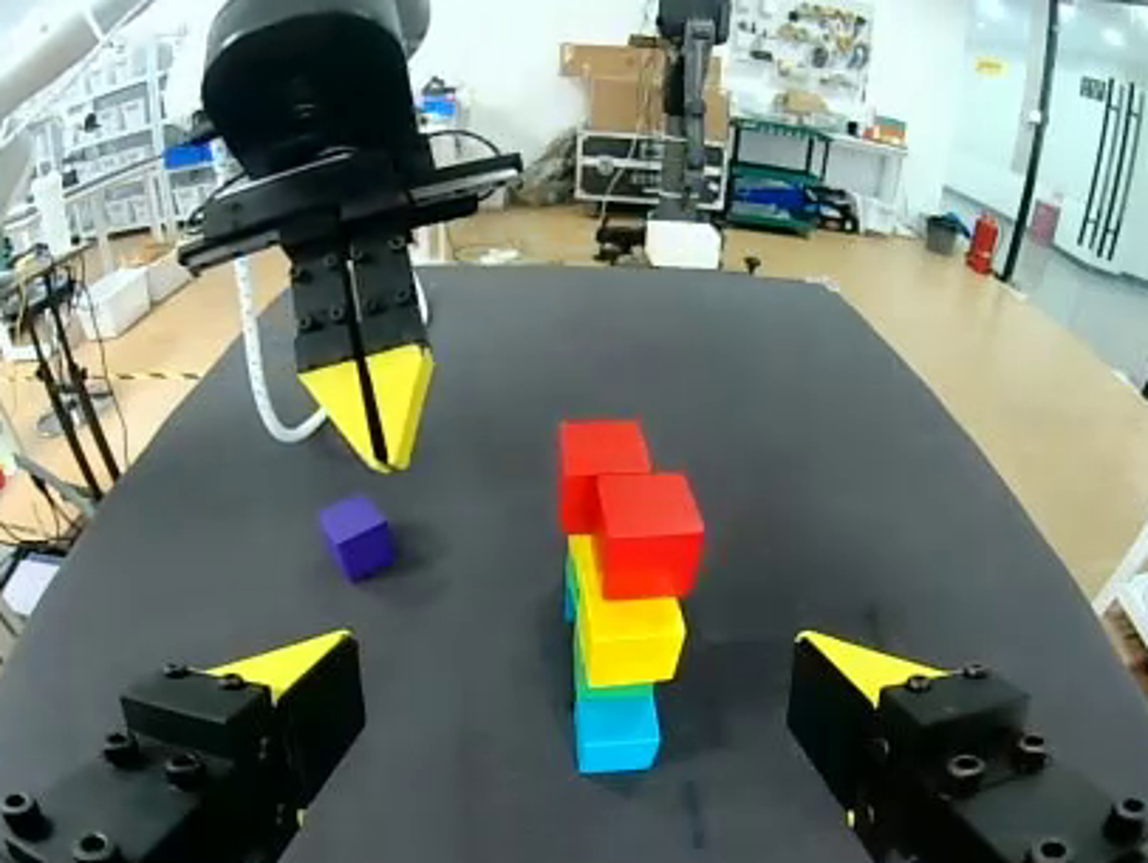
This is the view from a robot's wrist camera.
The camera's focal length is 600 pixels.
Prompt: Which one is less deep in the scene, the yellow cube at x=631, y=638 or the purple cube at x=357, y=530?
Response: The yellow cube.

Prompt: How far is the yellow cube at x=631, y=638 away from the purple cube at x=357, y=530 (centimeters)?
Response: It comes to 17.3 cm.

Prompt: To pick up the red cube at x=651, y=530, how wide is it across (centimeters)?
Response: I'd estimate 3.3 cm.

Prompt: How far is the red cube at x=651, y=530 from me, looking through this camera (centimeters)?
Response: Looks like 17.9 cm.

